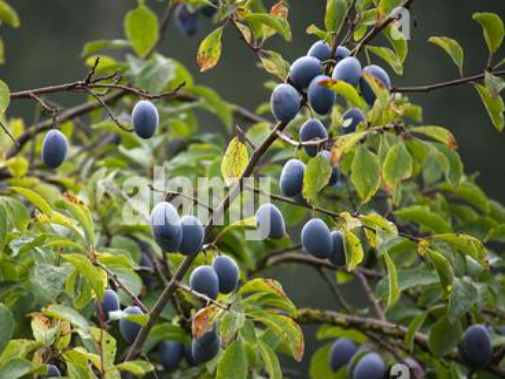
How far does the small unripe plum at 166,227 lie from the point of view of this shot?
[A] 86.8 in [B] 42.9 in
B

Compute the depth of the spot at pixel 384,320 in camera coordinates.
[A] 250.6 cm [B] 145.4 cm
B

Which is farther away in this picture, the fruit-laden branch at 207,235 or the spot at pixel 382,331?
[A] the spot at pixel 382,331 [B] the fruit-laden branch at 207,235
A

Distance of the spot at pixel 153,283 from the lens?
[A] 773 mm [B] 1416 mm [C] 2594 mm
B

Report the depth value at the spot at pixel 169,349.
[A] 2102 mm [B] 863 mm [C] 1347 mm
C

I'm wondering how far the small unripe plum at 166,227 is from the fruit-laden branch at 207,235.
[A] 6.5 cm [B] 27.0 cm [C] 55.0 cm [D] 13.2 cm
A

